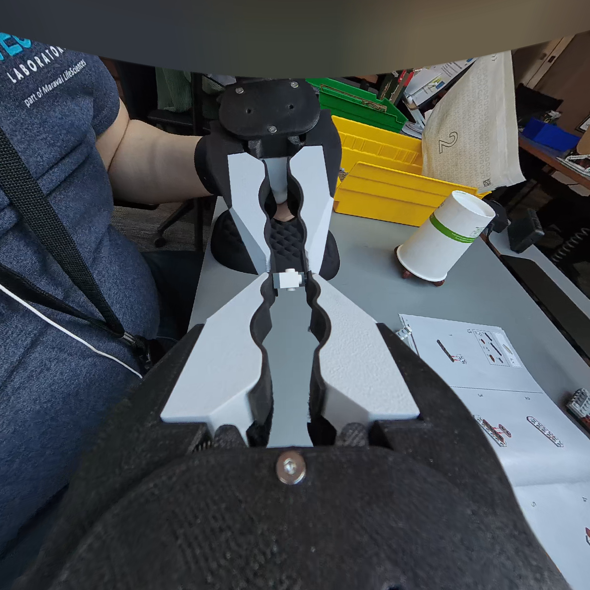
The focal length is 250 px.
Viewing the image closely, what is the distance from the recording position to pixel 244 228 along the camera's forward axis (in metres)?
0.16

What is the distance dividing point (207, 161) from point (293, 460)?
0.603 feet

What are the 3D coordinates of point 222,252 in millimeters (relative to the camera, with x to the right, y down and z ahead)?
(-92, -55, 317)

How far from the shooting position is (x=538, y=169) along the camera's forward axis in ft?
5.57

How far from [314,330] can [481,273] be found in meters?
0.51

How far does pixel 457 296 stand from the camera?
0.41 meters

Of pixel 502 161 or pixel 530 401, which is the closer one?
pixel 530 401

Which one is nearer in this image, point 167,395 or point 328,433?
point 167,395

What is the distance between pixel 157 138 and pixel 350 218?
330 mm

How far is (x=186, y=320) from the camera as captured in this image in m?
0.34

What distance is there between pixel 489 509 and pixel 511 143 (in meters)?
0.55

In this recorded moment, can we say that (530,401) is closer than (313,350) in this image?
No

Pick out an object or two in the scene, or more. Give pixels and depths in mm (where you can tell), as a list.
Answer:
- loose grey plate (403,333)
- tipped paper cup (447,239): 343 mm
- assembly (289,279): 129 mm
- open instruction booklet (510,399): 298 mm

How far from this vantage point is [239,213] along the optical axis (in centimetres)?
16.2

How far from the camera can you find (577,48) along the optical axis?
4.83 metres

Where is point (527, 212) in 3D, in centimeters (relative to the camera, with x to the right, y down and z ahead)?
(56.0, -19.9, 59.5)

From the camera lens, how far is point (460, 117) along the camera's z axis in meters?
0.47

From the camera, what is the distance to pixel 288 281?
0.422 feet
